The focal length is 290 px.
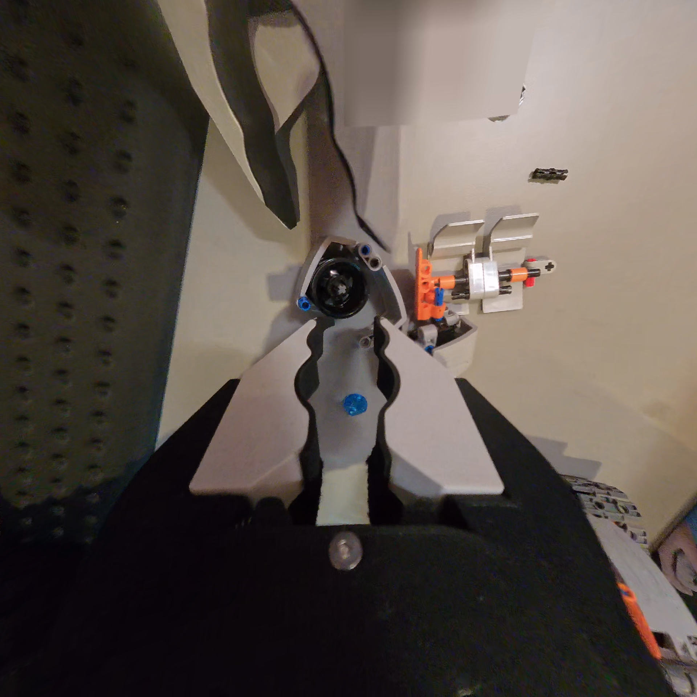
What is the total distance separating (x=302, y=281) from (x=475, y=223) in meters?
0.09

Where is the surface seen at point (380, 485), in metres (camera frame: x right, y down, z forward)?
(0.025, 0.104, 0.221)

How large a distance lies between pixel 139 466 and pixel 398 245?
0.764 feet

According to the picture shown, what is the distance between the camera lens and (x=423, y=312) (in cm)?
15.9

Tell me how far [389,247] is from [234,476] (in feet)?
0.33

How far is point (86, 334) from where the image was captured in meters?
0.17

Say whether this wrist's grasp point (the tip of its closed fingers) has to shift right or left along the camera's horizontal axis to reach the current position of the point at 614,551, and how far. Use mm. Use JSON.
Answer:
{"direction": "right", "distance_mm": 134}

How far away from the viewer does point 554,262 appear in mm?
165

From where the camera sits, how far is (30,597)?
193mm

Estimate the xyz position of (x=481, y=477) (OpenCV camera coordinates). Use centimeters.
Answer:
(3.0, 2.9, 6.5)

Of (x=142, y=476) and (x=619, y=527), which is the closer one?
(x=142, y=476)

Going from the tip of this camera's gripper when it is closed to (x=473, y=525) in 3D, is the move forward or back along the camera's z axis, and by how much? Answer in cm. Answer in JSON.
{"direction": "back", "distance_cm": 9.6}

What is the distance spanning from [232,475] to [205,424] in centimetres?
1.9

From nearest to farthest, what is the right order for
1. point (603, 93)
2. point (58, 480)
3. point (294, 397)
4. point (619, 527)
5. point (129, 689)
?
point (129, 689), point (294, 397), point (603, 93), point (619, 527), point (58, 480)

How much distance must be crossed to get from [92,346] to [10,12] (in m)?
0.15

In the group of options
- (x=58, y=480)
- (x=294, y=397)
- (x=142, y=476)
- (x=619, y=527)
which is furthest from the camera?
(x=58, y=480)

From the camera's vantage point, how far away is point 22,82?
0.13 metres

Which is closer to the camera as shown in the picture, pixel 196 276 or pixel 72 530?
pixel 196 276

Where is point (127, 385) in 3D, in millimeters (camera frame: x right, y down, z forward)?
(-138, 23, 183)

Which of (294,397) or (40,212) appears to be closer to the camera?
(294,397)

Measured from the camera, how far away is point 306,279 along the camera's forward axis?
6.14 inches

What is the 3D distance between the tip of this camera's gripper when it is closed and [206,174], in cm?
11.5

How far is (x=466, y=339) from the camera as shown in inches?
5.81

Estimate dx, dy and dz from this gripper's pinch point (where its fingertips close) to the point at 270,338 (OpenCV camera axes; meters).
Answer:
(-0.051, 0.008, 0.039)

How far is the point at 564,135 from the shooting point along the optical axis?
0.15 meters

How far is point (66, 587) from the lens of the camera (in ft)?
0.68

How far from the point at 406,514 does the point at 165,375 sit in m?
0.20
